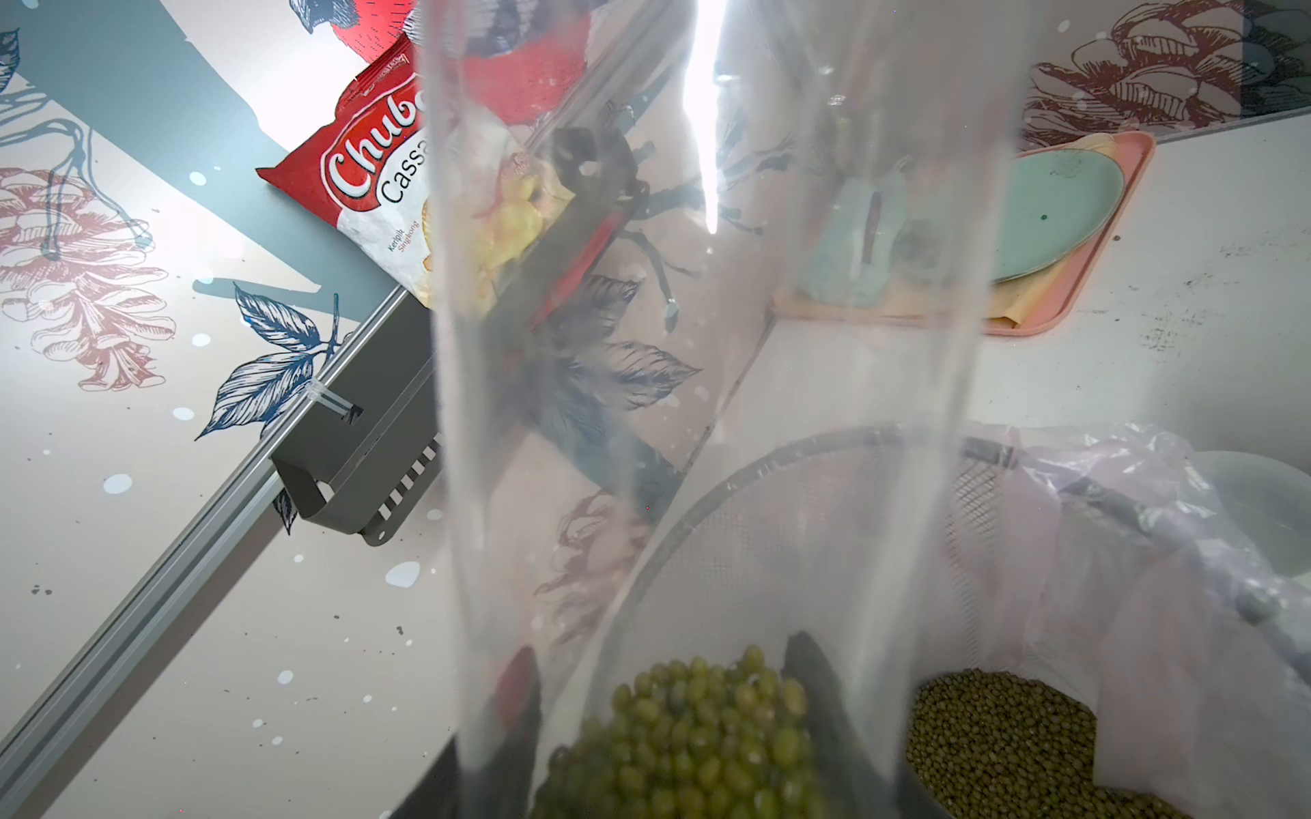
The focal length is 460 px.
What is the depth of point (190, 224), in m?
0.402
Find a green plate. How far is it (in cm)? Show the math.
Position in the image: (1067, 185)
Endpoints: (1005, 209), (1102, 226)
Apparent size = sqrt((1102 - 1005)**2 + (226 - 209)**2) = 98 px
True size ~ 10.1 cm
Distance from the camera = focal length * true size / apparent size = 460 * 10.1 / 98 = 47.4 cm
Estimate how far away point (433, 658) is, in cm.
55.4
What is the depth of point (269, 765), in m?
0.476
